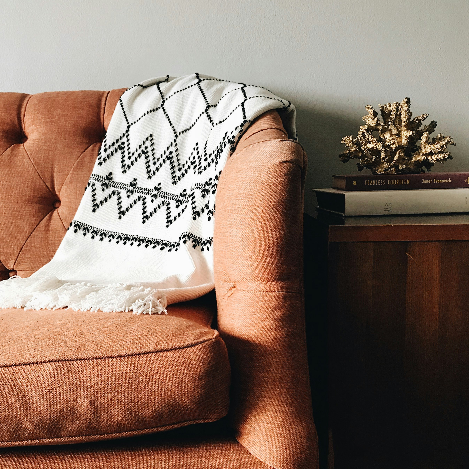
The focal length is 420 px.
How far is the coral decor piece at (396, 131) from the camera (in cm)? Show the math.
Edge pixels: (341, 143), (455, 143)
Real size ≈ 26.9 cm
Size in pixels = 455 - 341 = 114 px
Depth = focal length · real size / size in pixels = 420 · 26.9 / 114 = 99.1 cm
